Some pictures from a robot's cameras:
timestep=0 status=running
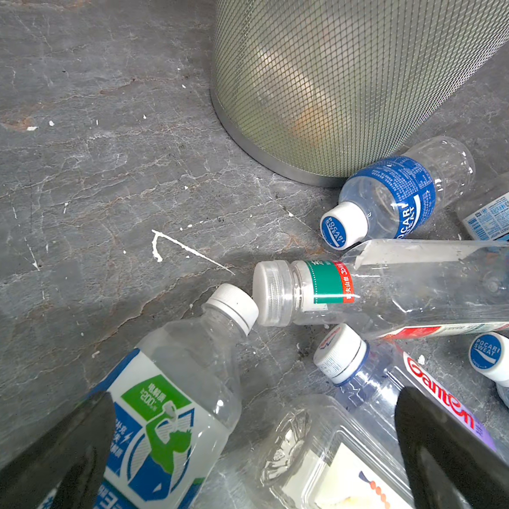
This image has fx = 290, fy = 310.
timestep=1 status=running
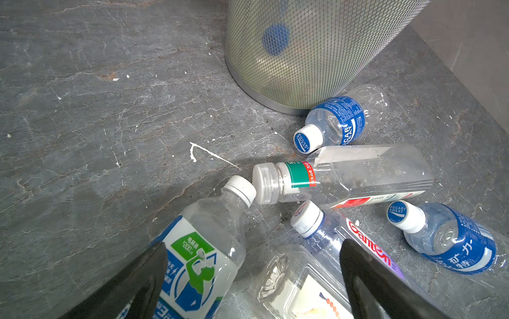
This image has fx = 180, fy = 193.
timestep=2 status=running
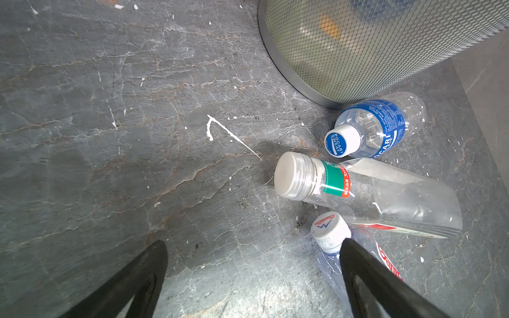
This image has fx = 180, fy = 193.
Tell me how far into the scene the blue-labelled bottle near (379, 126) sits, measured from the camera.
188 mm.
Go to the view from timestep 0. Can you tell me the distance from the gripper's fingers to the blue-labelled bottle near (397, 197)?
182 mm.
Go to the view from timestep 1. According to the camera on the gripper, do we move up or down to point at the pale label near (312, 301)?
Down.
